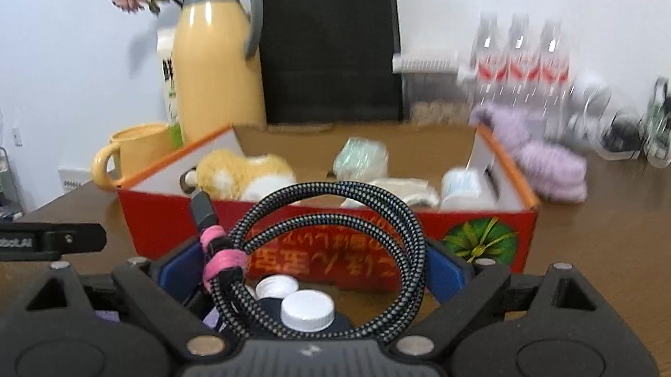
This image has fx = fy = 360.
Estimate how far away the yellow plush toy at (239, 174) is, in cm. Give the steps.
True span ≈ 10.9 cm
Edge pixels: (187, 172), (295, 178)
Span in the image = √((295 − 187)² + (178 − 172)²) = 108 px
Depth = focal length × true span ÷ span in the image = 360 × 10.9 ÷ 108 = 36.3 cm
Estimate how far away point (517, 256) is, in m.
0.201
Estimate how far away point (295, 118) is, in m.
0.627
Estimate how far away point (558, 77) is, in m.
0.502
